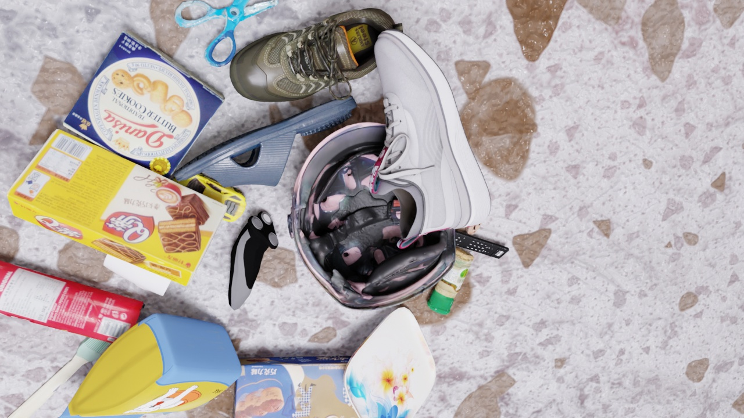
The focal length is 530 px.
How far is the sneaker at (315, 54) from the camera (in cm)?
68.5
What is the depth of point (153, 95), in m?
0.680
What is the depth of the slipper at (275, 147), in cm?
72.6
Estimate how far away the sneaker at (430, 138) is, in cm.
64.8
